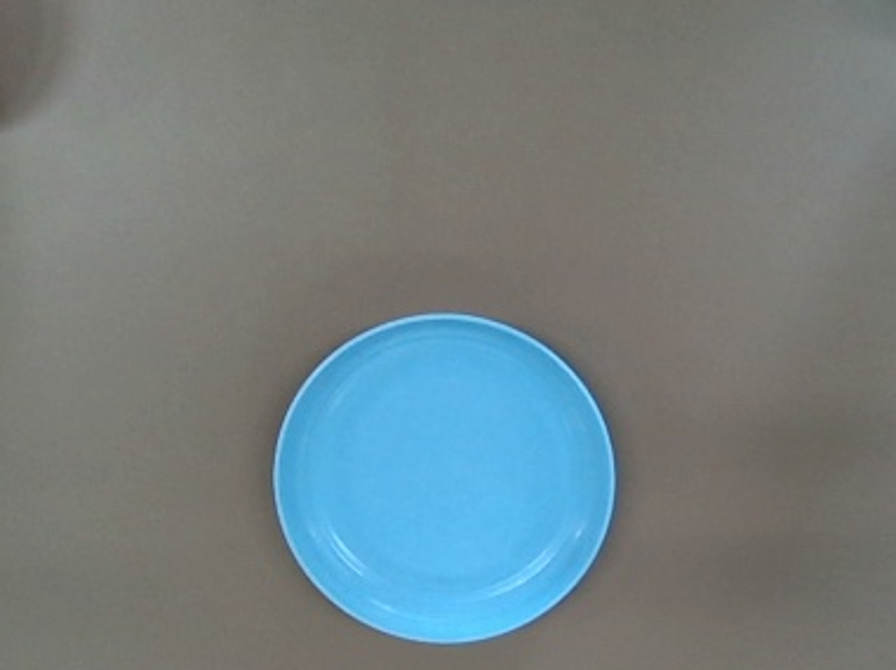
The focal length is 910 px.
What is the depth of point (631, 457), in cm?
55.0
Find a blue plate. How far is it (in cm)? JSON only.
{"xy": [445, 464], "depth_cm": 54.7}
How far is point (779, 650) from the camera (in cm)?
57.4
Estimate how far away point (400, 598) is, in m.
0.561
